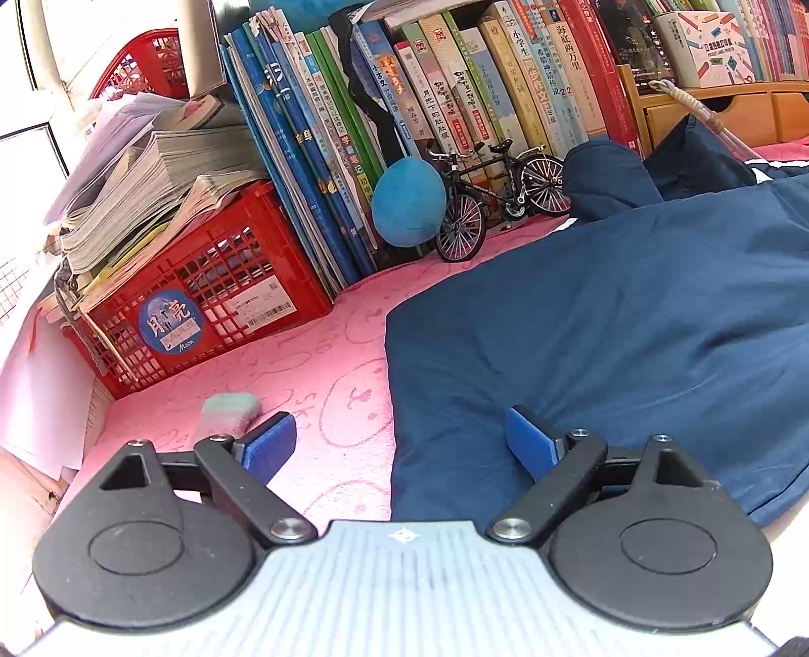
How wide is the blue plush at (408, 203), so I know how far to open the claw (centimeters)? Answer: About 6.1 centimeters across.
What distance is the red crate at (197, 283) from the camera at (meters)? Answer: It's 0.338 meters away.
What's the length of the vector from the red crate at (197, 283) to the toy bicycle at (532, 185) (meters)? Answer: roughly 0.338 meters
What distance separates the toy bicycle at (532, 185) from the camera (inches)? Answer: Maybe 12.6 inches.
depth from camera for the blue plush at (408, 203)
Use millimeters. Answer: Somewhere near 293 millimeters.
